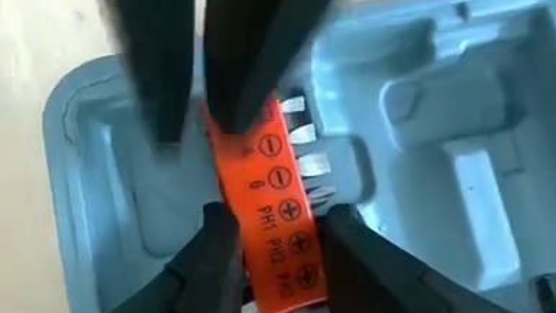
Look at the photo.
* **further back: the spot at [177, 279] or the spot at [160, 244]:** the spot at [160, 244]
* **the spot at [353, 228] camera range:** 94 mm
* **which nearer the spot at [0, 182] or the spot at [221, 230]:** the spot at [221, 230]
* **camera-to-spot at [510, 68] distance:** 125 mm
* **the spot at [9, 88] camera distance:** 127 mm
